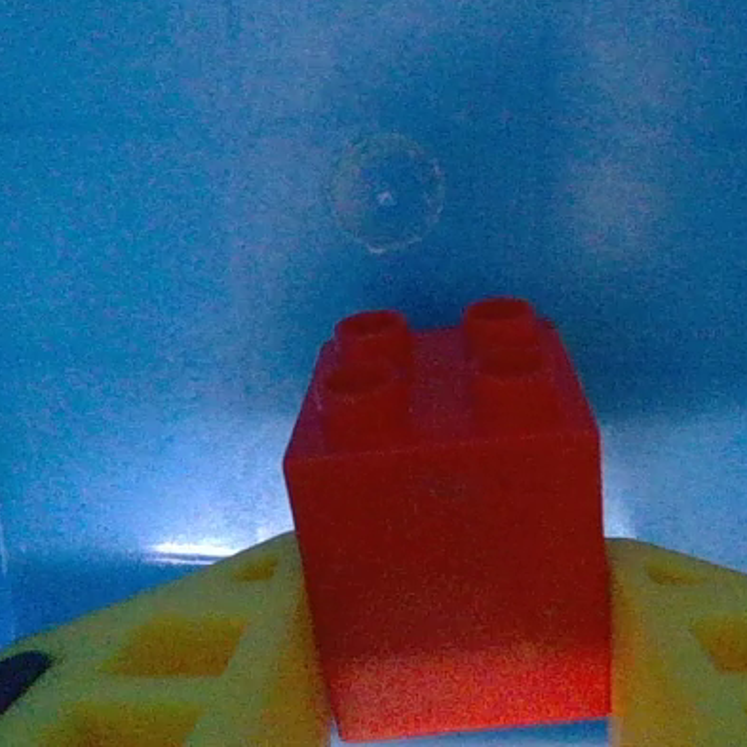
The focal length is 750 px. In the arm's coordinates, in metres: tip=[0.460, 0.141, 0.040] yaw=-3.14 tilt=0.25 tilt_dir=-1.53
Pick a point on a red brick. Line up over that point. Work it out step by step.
Red brick: at (449, 519)
Going straight down, the gripper lands at: (466, 574)
Offset right in the image ≈ -0.001 m
Offset up in the image ≈ 0.014 m
Image right, in the arm's axes = (cos(yaw), sin(yaw)) = (cos(-3.14), sin(-3.14)) = (-1.000, -0.002)
Image up, in the arm's axes = (-sin(yaw), cos(yaw)) = (0.002, -1.000)
Move = offset right × image right + offset up × image up = -0.001 × (-1.000, -0.002) + 0.014 × (0.002, -1.000) = (0.001, -0.014) m
Goal = tip + move = (0.460, 0.141) + (0.001, -0.014) = (0.461, 0.127) m
Distance to move = √(0.001² + (-0.014)²) = 0.014 m
Already lined up (within 0.02 m)? 0.014 < 0.02, so yes
